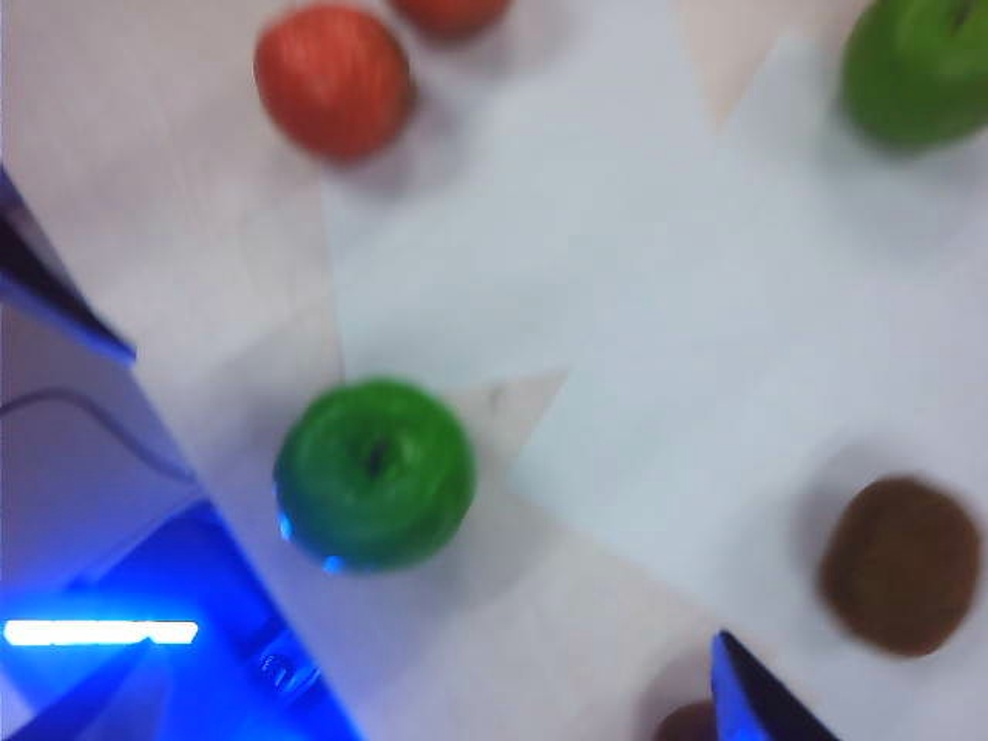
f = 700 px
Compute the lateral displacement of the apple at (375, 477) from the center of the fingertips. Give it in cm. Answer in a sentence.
I'd say 4.1 centimeters left.
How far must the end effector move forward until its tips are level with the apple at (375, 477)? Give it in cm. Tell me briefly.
Roughly 13.8 centimeters.
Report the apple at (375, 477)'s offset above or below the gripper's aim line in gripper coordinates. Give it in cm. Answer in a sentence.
You'd move 9.0 centimeters down.
